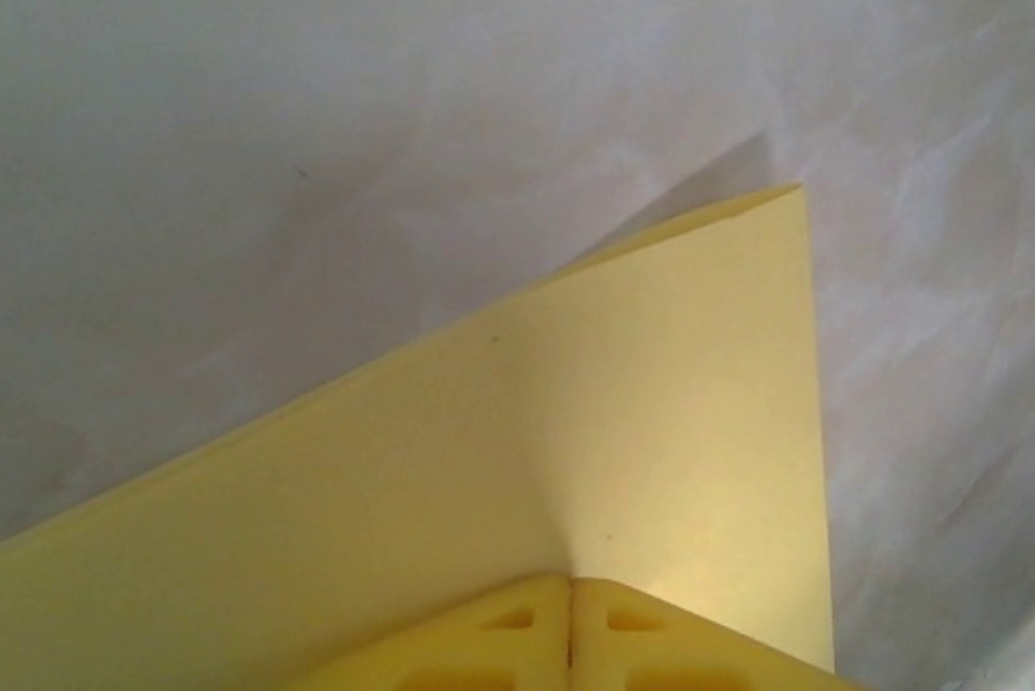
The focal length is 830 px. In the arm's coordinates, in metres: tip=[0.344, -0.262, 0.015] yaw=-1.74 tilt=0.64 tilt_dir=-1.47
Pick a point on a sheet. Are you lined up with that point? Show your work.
Sheet: at (537, 436)
Going straight down, the gripper lands at: (562, 615)
Gap right in the image ≈ -0.004 m
Gap up in the image ≈ 0.024 m
Image right, in the arm's axes = (cos(yaw), sin(yaw)) = (cos(-1.74), sin(-1.74)) = (-0.168, -0.986)
Image up, in the arm's axes = (-sin(yaw), cos(yaw)) = (0.986, -0.168)
Move = gap right × image right + gap up × image up = -0.004 × (-0.168, -0.986) + 0.024 × (0.986, -0.168) = (0.024, 0.000) m
New position = tip + move = (0.344, -0.262) + (0.024, 0.000) = (0.368, -0.262) m
Distance to move = √(0.024² + 0.000²) = 0.024 m
Lined up (within 0.02 m)? 0.024 ≥ 0.02, so no
